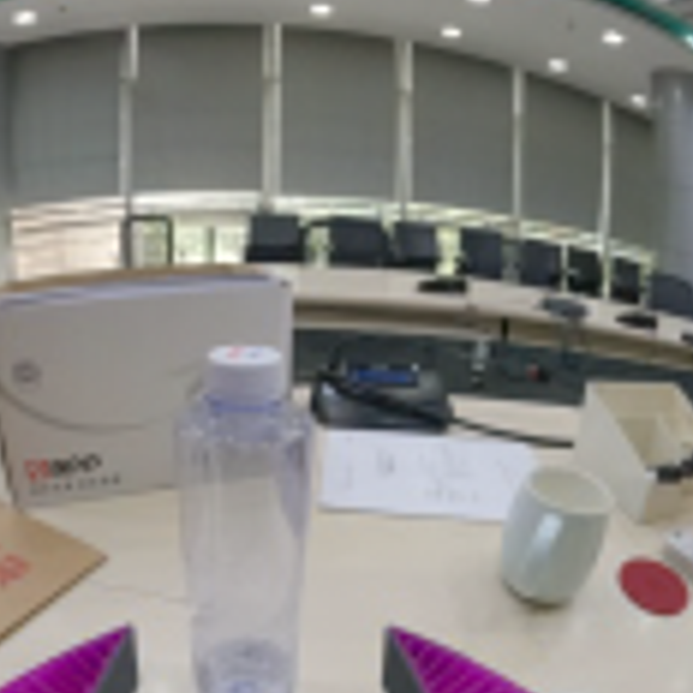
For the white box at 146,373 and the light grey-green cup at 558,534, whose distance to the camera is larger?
The white box
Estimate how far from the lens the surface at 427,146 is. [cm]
527.5 cm
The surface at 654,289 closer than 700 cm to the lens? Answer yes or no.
Yes
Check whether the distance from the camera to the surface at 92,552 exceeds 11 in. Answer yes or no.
Yes
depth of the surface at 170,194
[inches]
190.3 in
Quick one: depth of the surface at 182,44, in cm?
446.6 cm
